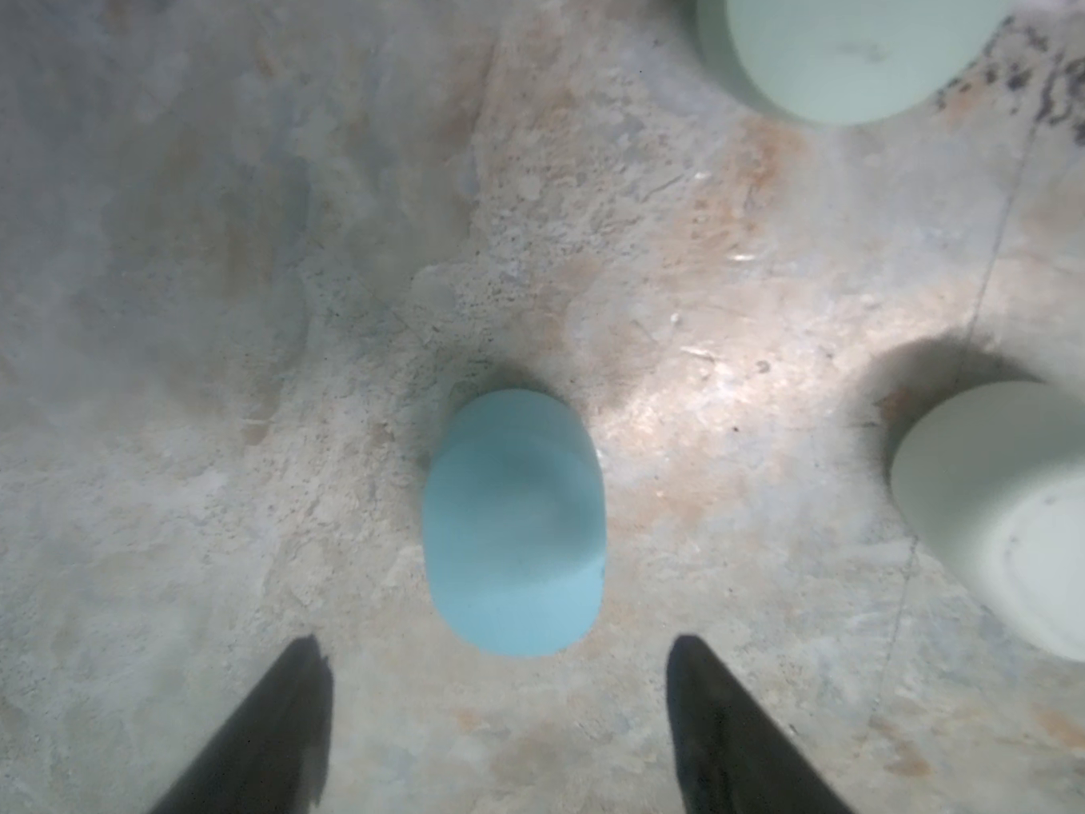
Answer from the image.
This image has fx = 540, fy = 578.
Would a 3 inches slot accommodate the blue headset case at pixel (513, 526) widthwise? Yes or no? yes
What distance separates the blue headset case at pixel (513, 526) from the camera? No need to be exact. The blue headset case at pixel (513, 526) appears at a camera distance of 5 inches.
